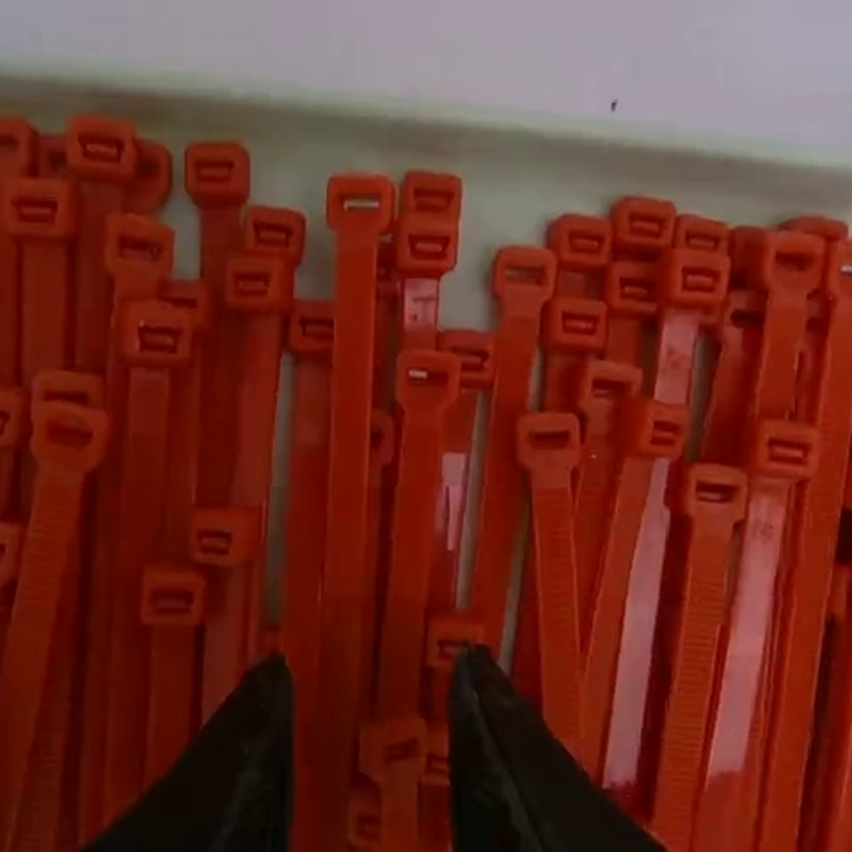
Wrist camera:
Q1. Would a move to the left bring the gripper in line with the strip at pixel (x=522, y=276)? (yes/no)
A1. No.

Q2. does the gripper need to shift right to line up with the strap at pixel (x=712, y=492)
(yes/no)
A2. Yes.

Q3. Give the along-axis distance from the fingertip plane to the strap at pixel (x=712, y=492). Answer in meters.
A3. Along the gripper's pointing direction, the strap at pixel (x=712, y=492) lies ahead of the fingertips by 0.022m.

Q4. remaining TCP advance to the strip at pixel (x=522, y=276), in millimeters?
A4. The forward offset of the strip at pixel (x=522, y=276) from the gripper's fingertips along the gripper's axis is 39mm.

